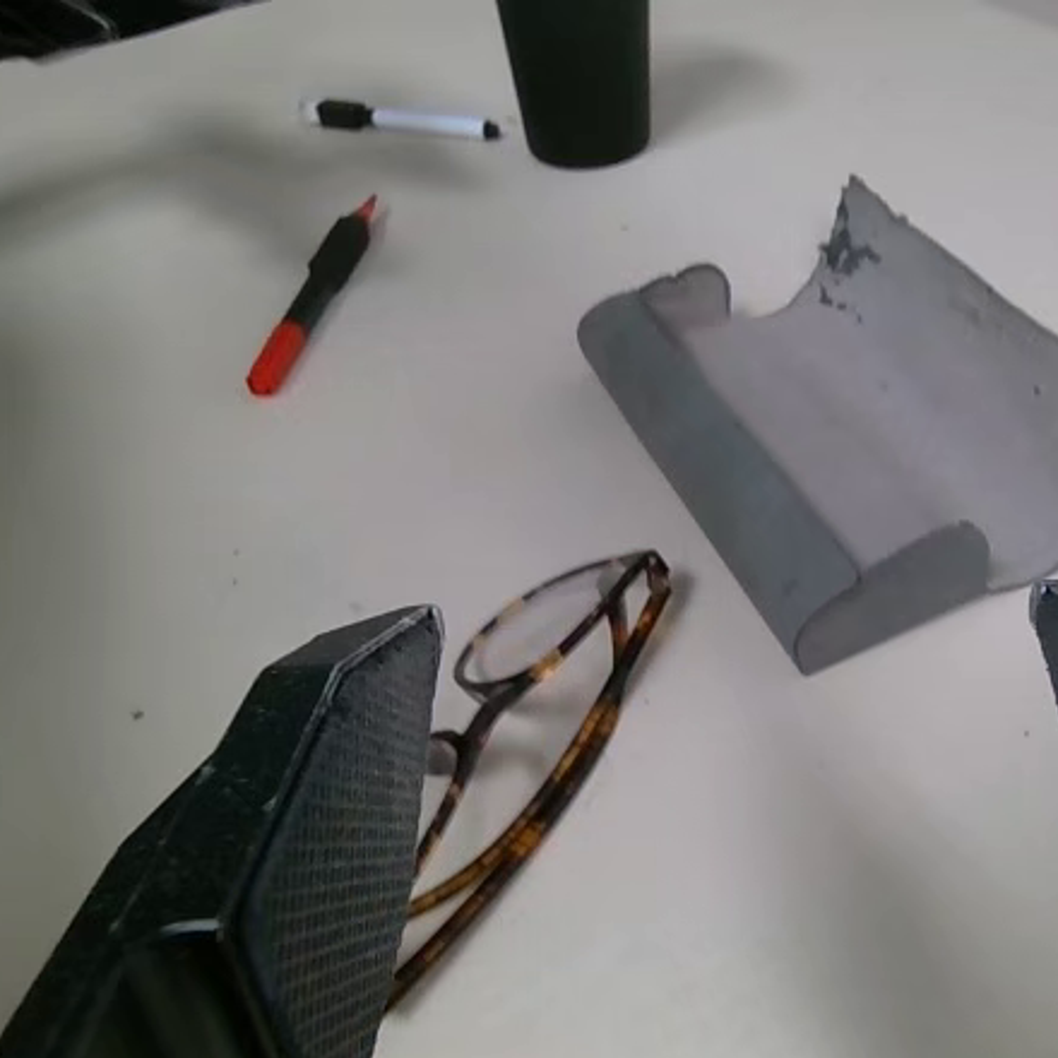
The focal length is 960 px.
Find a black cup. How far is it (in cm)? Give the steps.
Location: (578, 54)
Endpoints: (515, 84), (648, 84)
Apparent size = 648 - 515 = 133 px
Actual size: about 5.7 cm
Distance = focal length * actual size / apparent size = 960 * 5.7 / 133 = 41.1 cm
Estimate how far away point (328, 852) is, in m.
0.07
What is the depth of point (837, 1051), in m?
0.18
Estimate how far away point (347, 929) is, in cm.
7.2
